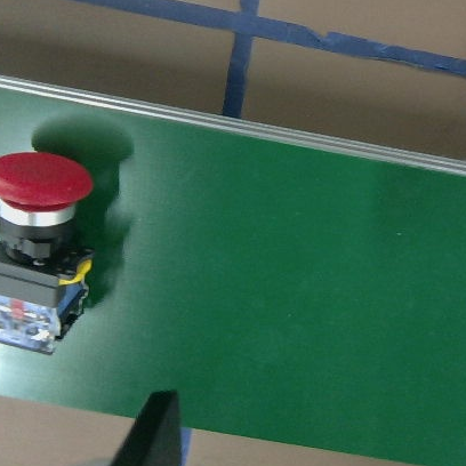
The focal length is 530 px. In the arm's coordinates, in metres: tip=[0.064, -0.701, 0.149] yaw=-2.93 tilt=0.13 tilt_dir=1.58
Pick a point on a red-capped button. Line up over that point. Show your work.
Red-capped button: at (35, 182)
Spot straight below the gripper: (329, 294)
Error right in the image ≈ -0.112 m
Error up in the image ≈ 0.058 m
Image right, in the arm's axes = (cos(yaw), sin(yaw)) = (cos(-2.93), sin(-2.93)) = (-0.978, -0.210)
Image up, in the arm's axes = (-sin(yaw), cos(yaw)) = (0.210, -0.978)
Move = error right × image right + error up × image up = -0.112 × (-0.978, -0.210) + 0.058 × (0.210, -0.978) = (0.122, -0.033) m
New position = tip + move = (0.064, -0.701) + (0.122, -0.033) = (0.186, -0.734) m
Distance to move = √(0.122² + (-0.033)²) = 0.126 m
Already lined up (within 0.02 m)? 0.126 ≥ 0.02, so no
